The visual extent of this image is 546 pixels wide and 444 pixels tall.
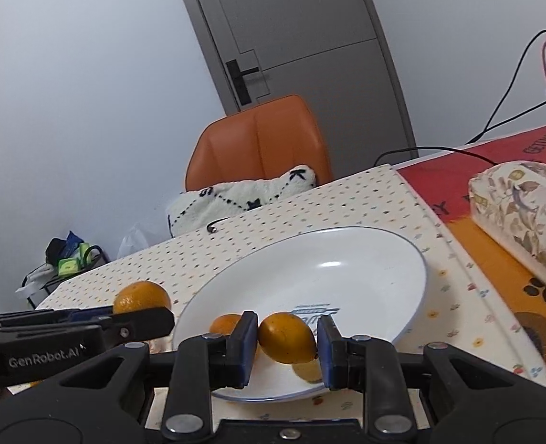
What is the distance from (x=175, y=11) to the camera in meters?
1.549

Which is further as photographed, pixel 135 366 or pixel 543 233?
pixel 543 233

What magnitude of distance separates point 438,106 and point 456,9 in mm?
504

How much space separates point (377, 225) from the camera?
409 millimetres

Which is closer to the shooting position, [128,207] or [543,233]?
[543,233]

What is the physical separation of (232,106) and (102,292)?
4.515 feet

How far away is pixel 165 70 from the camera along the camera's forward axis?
1.664 m

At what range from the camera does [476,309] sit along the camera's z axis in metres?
0.220

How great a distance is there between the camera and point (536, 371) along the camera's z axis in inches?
5.98

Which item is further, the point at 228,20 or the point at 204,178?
the point at 228,20

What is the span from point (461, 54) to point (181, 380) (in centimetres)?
125.1

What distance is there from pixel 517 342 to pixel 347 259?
17.6cm

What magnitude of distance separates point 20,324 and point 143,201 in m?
1.821

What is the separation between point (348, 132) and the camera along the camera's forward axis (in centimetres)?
176.8

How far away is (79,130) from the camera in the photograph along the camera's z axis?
1756 mm

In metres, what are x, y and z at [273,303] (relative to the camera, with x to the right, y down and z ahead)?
(0.000, 0.076, 0.328)

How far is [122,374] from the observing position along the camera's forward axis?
7.2 centimetres

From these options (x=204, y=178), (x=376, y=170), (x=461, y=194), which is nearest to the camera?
(x=461, y=194)

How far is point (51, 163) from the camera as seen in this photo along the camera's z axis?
181.7 cm

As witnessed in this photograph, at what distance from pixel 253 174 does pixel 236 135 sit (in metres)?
0.131

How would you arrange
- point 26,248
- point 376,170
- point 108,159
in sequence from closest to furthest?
point 376,170 → point 108,159 → point 26,248

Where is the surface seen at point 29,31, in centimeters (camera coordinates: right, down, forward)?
(-145.6, -114.2, 152.0)

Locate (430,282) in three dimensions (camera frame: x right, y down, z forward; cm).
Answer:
(12.9, 5.0, 27.1)
